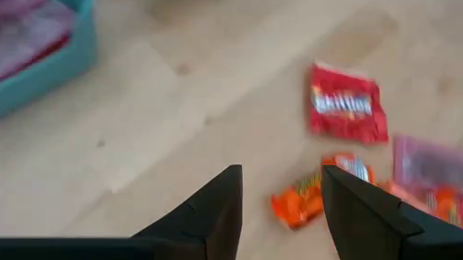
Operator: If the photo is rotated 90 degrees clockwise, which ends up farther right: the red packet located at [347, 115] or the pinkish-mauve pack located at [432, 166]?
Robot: The red packet
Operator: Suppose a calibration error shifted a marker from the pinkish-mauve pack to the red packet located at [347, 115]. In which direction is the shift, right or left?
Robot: Left
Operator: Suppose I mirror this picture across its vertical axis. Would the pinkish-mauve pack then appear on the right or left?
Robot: Left
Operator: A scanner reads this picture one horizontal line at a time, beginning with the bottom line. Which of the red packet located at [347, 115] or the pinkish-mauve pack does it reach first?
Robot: The pinkish-mauve pack
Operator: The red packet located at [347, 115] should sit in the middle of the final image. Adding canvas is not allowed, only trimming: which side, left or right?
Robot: Left
